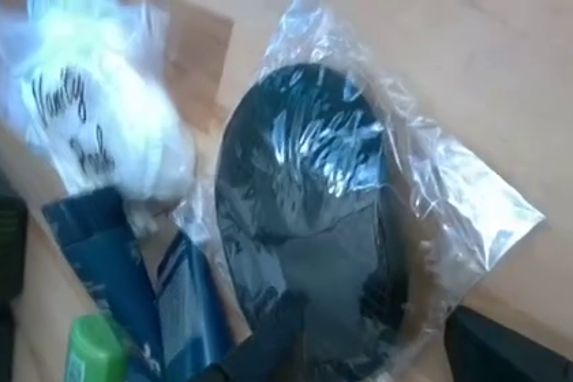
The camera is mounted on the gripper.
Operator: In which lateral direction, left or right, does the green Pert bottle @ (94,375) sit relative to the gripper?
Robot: left
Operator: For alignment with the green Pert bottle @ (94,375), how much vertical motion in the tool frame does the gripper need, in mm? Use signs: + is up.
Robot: -78
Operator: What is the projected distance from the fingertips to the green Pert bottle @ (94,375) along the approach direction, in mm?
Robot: 81
